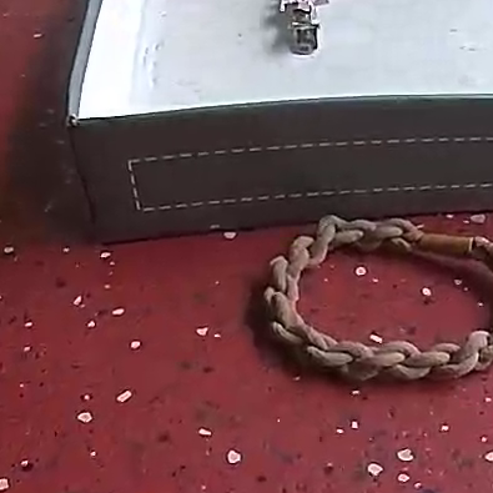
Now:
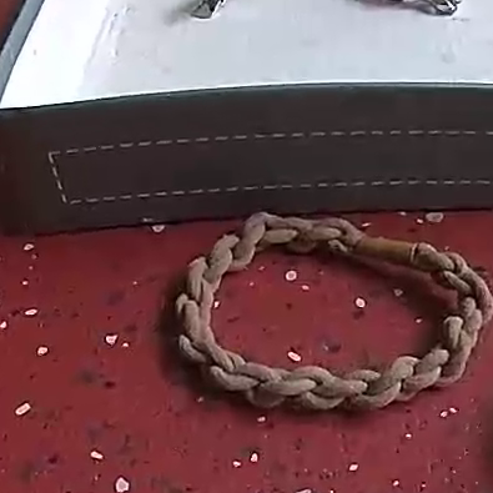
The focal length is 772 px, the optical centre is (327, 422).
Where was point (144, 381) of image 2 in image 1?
[241, 365]
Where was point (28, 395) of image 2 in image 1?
[127, 383]
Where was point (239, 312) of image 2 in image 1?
[318, 303]
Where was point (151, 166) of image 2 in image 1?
[229, 174]
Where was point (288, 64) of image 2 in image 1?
[324, 91]
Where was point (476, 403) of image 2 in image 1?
out of view
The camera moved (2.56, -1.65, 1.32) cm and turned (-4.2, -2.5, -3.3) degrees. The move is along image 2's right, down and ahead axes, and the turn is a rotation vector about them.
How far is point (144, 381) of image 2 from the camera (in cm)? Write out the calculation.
Match in image 1: (241, 365)
Lens distortion: small
With the camera's turn undone = (241, 365) rotated by (4.2, 2.5, 3.3) degrees = (279, 304)
Parallax in x = 279 - 144 = 135 px
Pixels from centre = 279 - 327 = -48 px
Depth = (focal length * move right - pixels from centre * move ahead) / parallax = (772 * 2.56 - (-48) * 1.32) / 135 = (1976.32 - (-63.36)) / 135 = 2039.68 / 135 = 15.1 cm
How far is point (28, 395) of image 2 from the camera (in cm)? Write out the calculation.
Match in image 1: (127, 383)
Lens distortion: too large to triangulate
Depth ~ 14.7 cm
